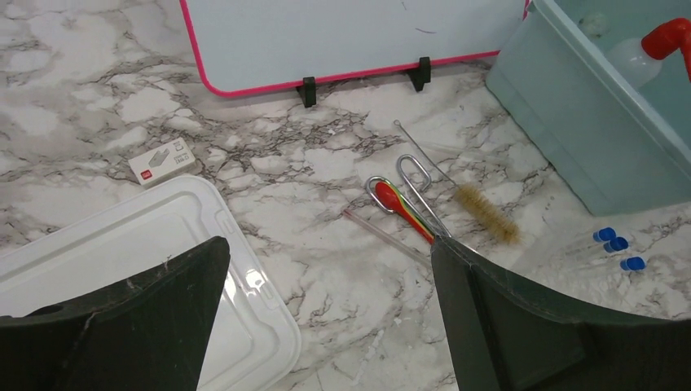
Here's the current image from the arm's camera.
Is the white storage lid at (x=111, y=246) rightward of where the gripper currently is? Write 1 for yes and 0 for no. 0
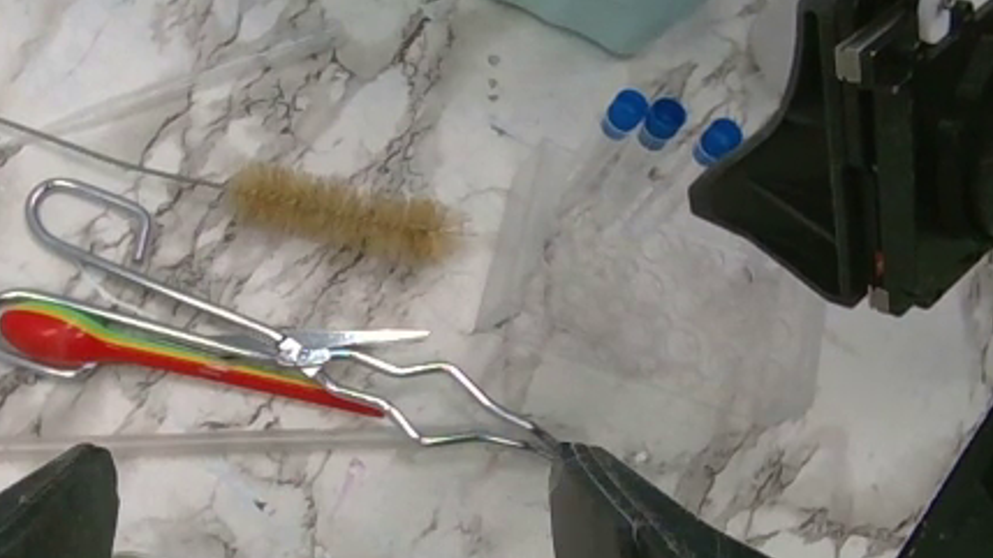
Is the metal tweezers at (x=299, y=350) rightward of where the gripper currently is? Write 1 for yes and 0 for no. 0
